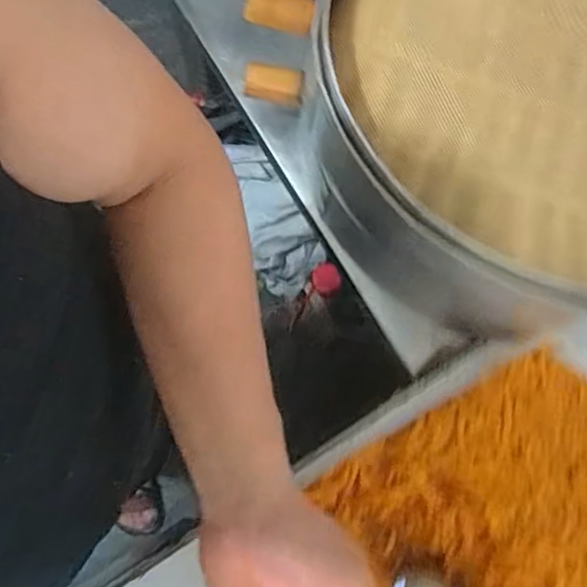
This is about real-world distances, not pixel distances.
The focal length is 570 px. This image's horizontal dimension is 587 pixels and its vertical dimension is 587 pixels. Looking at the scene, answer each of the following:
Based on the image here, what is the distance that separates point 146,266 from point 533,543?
1.235 ft

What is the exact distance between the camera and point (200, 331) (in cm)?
34.3

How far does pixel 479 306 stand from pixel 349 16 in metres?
0.31

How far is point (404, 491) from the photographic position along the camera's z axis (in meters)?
0.50

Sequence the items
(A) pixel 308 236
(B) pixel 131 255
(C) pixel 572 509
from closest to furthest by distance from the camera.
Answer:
(B) pixel 131 255 < (C) pixel 572 509 < (A) pixel 308 236

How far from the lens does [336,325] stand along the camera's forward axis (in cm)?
124.0

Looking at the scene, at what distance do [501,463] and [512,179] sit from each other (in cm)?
24.2

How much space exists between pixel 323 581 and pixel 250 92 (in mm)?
489

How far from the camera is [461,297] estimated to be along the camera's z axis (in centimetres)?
53.0

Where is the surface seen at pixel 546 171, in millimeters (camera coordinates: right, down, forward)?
(232, -117, 516)

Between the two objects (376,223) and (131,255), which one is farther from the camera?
(376,223)

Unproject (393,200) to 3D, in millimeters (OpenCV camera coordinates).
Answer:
(83, -82, 469)

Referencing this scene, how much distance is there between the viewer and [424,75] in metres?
0.53

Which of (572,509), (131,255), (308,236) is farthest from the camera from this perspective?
(308,236)

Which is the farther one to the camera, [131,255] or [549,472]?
[549,472]

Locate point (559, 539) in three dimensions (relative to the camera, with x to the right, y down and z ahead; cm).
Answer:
(21.2, 18.7, 50.3)

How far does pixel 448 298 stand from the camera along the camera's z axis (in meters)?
0.55

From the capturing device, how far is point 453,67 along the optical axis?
531mm

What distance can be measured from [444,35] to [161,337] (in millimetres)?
408

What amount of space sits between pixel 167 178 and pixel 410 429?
31.4 centimetres

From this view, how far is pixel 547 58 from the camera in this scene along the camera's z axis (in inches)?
21.23

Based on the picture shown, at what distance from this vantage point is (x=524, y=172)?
1.685 feet
